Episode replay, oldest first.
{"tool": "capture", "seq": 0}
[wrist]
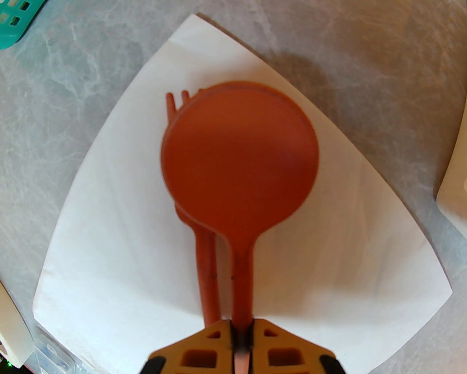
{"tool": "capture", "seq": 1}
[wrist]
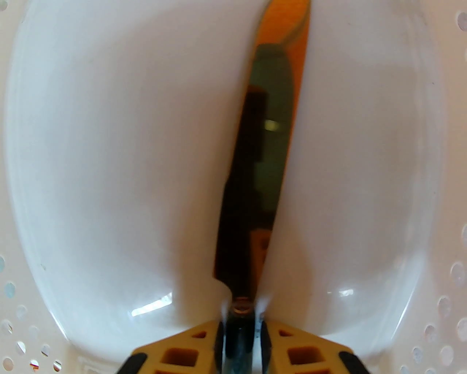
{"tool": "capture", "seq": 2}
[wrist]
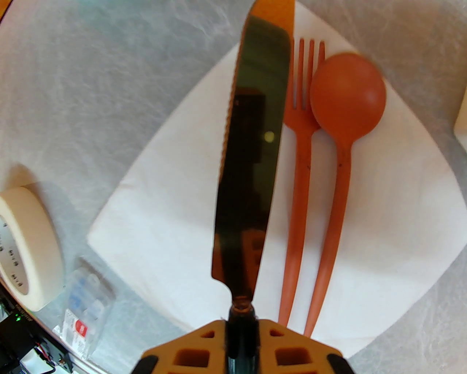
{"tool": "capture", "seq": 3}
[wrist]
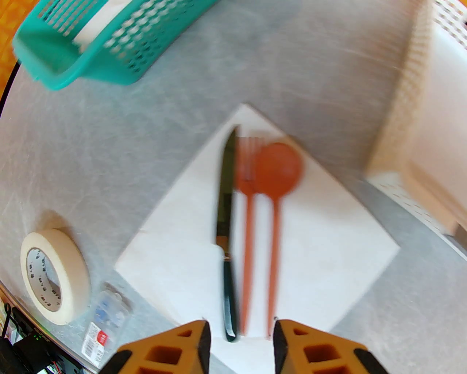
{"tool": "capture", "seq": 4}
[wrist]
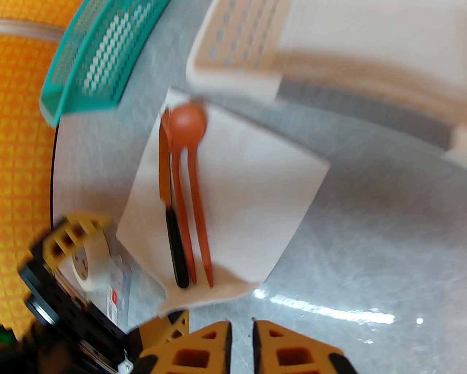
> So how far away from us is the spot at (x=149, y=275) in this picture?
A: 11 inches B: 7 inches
A: 11 inches
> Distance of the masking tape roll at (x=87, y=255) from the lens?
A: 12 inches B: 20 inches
A: 12 inches
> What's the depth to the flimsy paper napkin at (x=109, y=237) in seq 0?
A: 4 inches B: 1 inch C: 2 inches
A: 4 inches
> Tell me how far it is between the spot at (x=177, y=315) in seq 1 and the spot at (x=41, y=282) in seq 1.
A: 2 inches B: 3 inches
B: 3 inches
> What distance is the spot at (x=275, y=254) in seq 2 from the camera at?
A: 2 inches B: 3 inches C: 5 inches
C: 5 inches
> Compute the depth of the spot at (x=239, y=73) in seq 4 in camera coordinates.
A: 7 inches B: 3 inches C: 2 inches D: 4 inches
D: 4 inches
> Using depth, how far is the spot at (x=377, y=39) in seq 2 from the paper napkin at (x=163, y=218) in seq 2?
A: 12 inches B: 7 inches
B: 7 inches
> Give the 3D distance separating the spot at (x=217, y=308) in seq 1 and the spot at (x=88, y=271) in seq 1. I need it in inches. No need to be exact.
2 inches
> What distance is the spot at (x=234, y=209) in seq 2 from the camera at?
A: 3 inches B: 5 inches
A: 3 inches
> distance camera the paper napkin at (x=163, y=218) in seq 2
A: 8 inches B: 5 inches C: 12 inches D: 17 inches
B: 5 inches
